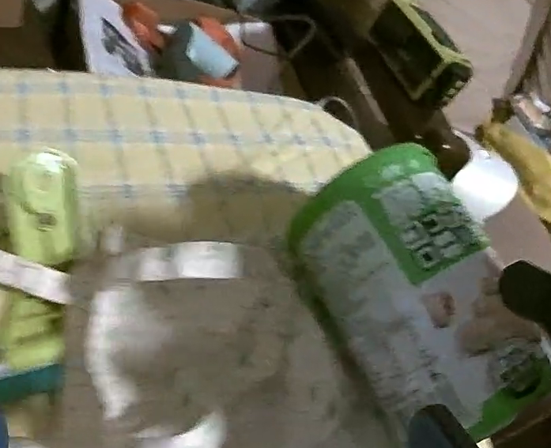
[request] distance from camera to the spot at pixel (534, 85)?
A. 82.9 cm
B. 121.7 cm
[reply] B
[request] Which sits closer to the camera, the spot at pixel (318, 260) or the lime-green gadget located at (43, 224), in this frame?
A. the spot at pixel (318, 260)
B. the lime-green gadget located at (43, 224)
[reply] B
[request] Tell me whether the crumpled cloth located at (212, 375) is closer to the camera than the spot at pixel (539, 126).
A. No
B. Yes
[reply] B
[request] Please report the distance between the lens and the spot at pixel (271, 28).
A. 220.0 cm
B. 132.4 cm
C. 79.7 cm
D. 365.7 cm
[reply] C
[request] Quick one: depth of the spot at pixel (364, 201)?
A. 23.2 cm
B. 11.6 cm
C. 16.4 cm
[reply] A
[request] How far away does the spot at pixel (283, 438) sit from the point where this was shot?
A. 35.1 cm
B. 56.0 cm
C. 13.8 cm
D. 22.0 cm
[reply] D
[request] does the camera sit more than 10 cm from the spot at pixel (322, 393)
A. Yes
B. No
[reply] A
